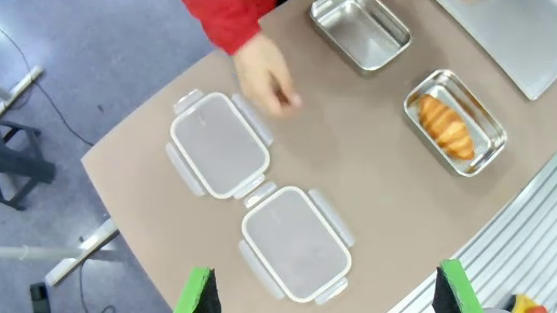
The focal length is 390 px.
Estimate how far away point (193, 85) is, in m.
0.727
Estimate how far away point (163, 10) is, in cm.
174.0
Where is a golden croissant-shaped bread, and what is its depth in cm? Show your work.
Pixel: (440, 121)
Endpoints: (418, 100), (474, 156)
Size in the image = √((474 − 418)² + (156 − 100)²) = 79 px
Actual size ≈ 14.7 cm
Distance = focal length × actual size ÷ size in the image = 390 × 14.7 ÷ 79 = 72.6 cm
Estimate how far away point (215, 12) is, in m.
0.541
